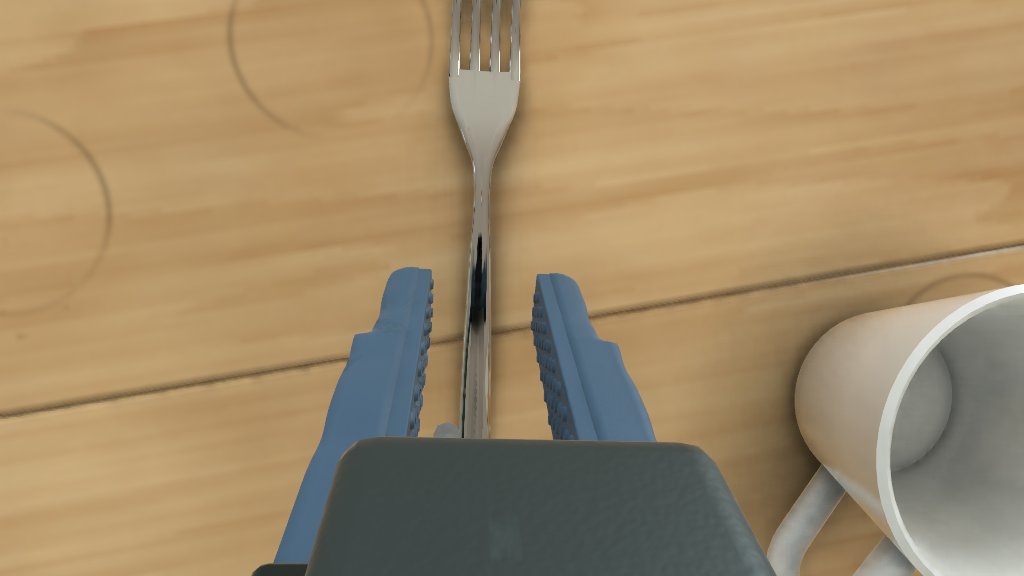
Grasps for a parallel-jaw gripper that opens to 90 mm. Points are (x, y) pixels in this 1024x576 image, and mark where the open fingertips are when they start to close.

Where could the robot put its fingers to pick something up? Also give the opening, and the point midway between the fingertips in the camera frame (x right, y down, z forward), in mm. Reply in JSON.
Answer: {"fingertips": [[435, 253], [521, 253]], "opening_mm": 30, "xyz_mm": [-12, -12, 216]}

